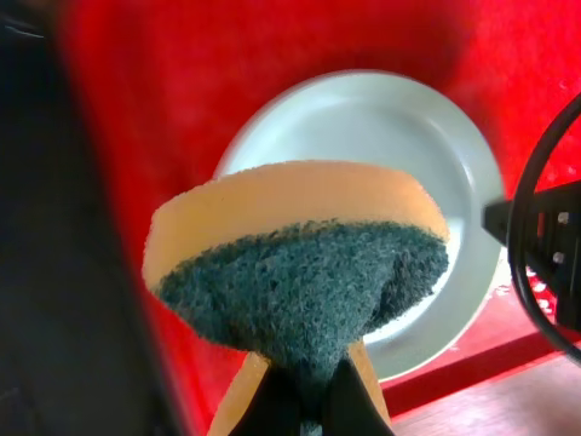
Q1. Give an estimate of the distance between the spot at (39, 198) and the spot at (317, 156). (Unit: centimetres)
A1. 15.2 cm

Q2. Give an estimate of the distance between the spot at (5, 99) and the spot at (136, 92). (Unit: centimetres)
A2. 6.1 cm

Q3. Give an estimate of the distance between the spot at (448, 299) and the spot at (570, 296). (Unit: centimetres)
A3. 9.2 cm

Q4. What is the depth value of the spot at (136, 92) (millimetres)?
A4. 215 mm

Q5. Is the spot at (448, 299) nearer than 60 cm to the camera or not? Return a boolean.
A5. true

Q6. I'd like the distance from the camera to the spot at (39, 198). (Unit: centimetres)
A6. 21.3 cm

